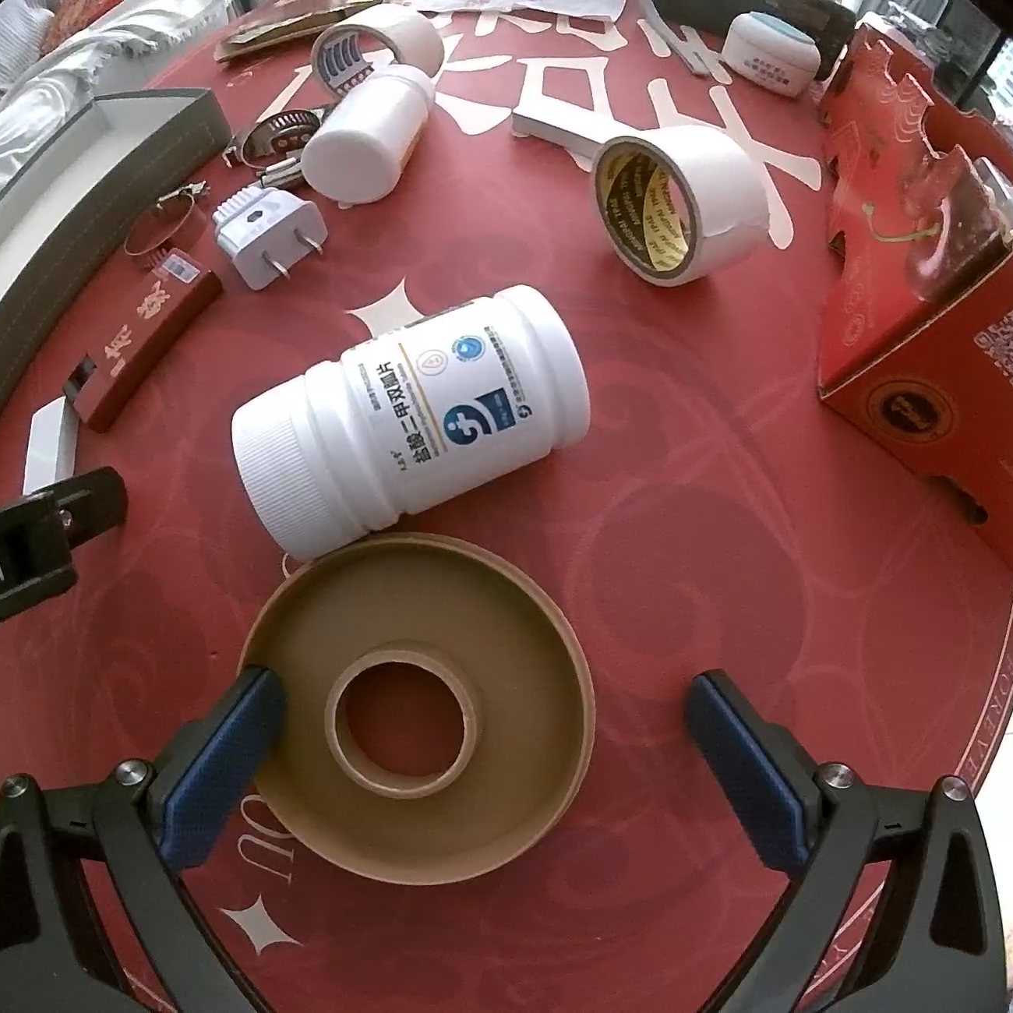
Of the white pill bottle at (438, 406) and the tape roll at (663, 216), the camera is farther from the tape roll.
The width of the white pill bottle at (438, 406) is 35 mm.
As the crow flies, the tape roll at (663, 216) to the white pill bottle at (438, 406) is 114 mm.
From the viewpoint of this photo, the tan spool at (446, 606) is 109 mm away.
